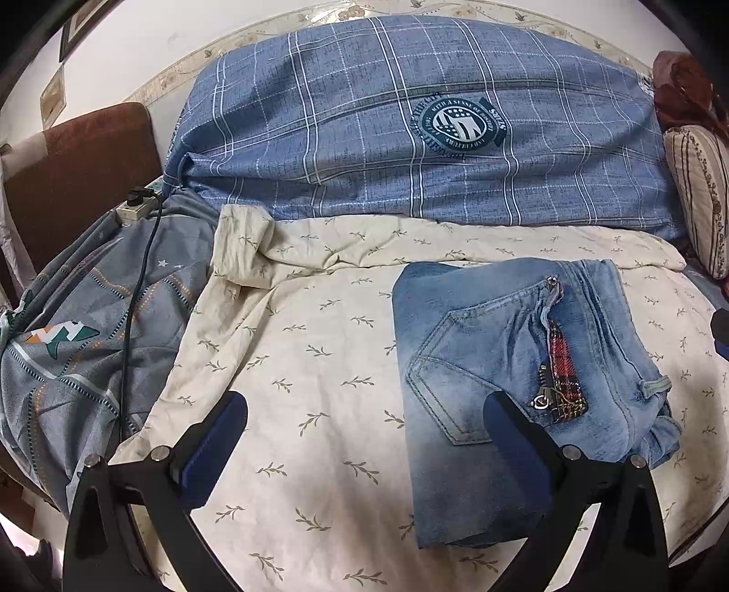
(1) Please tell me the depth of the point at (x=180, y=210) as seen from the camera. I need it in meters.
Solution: The point at (x=180, y=210) lies at roughly 0.389m from the camera.
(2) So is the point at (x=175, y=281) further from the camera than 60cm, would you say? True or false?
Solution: False
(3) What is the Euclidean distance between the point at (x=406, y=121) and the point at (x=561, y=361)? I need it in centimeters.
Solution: The point at (x=406, y=121) and the point at (x=561, y=361) sit about 40.7cm from each other.
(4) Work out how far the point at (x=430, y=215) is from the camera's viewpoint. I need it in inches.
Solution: From the lens, the point at (x=430, y=215) is about 15.6in away.
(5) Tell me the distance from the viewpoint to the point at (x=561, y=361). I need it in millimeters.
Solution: From where the picture was taken, the point at (x=561, y=361) is about 138mm away.
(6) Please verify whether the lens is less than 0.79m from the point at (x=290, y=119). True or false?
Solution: True
